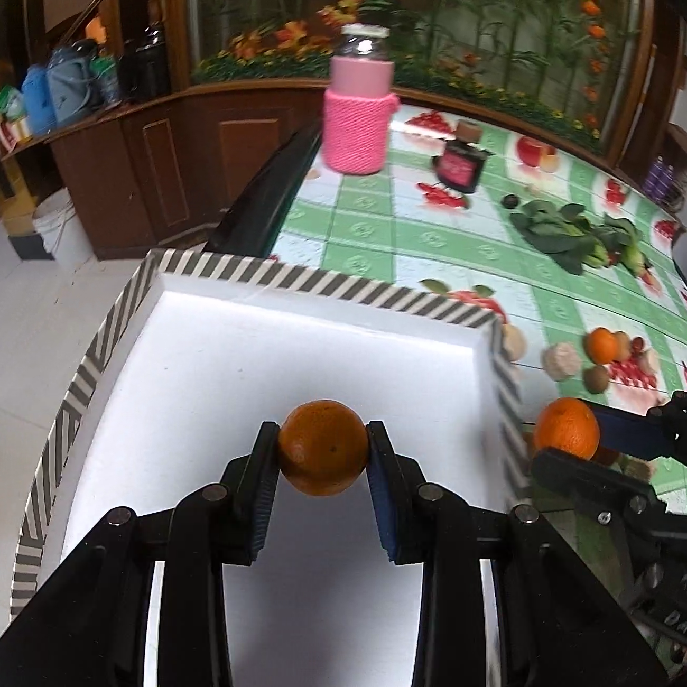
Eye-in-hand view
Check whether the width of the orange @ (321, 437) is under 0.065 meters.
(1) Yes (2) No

1

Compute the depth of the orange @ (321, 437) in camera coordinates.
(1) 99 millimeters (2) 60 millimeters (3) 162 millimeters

1

